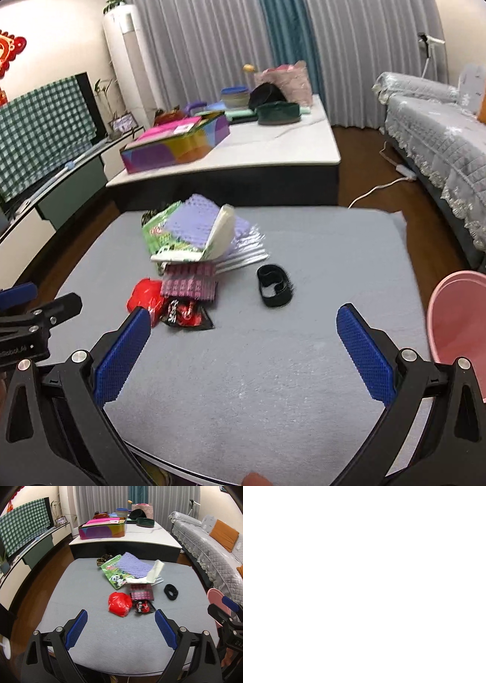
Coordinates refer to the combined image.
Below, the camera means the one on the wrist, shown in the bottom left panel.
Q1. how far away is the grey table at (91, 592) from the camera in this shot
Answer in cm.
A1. about 32.8 centimetres

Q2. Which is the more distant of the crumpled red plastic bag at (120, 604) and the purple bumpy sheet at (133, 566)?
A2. the purple bumpy sheet

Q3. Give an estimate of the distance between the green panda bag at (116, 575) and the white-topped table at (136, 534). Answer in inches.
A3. about 10.5 inches

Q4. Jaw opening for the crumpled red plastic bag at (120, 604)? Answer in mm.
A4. about 73 millimetres

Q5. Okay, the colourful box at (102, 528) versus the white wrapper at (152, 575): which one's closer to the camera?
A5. the white wrapper

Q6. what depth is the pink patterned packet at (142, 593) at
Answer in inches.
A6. about 10.8 inches

